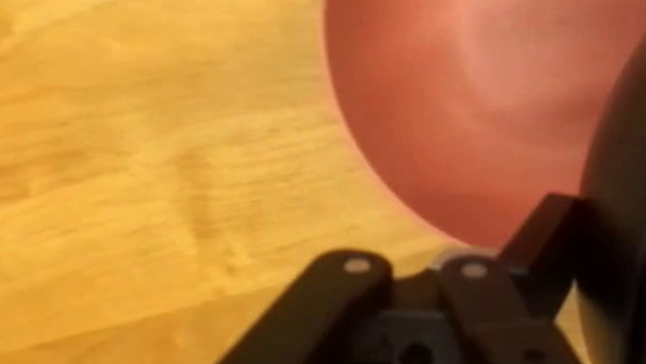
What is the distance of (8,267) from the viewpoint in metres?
0.440

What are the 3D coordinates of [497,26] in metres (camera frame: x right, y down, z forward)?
(0.074, -0.066, 0.318)

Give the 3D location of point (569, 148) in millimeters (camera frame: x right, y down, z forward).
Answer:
(107, -15, 323)

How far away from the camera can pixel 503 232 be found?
30.0 cm

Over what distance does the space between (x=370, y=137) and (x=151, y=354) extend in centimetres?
20.8

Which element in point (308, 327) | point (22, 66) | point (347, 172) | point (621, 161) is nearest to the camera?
point (308, 327)

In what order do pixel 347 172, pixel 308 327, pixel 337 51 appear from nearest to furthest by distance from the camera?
pixel 308 327 → pixel 337 51 → pixel 347 172

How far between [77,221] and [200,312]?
7.8 centimetres

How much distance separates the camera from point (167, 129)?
1.262ft

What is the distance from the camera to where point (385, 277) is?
12.3 cm

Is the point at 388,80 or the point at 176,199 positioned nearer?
the point at 388,80

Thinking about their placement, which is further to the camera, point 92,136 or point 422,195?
point 92,136

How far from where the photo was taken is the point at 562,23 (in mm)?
309

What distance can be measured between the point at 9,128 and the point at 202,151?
101 millimetres

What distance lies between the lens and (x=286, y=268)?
39.2 centimetres

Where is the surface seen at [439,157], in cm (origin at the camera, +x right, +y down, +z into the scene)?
(4.9, -1.0, 31.8)

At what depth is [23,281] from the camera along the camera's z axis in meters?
0.440

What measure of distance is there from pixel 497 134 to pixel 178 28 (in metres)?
0.155

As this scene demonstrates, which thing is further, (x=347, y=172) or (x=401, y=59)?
(x=347, y=172)

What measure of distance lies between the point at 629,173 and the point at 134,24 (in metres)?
0.290

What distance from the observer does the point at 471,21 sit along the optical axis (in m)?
0.320

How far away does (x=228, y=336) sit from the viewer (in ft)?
1.364

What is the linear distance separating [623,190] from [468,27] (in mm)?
202
